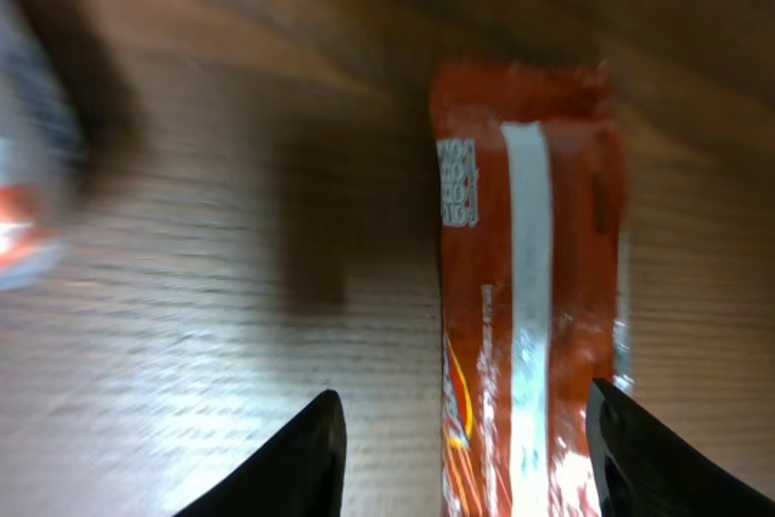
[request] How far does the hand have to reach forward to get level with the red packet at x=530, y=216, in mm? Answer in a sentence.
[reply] Along the tool axis, the red packet at x=530, y=216 sits beyond the tool tip by 33 mm.
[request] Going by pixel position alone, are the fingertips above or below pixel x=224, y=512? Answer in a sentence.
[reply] In the frame, the fingertips are above pixel x=224, y=512.
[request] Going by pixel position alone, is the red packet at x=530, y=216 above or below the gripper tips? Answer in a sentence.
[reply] The red packet at x=530, y=216 appears above the gripper tips in the picture.
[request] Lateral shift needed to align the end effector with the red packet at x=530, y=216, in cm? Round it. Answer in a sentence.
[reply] The off-center distance of the red packet at x=530, y=216 from the gripper centerline is 2 cm right.
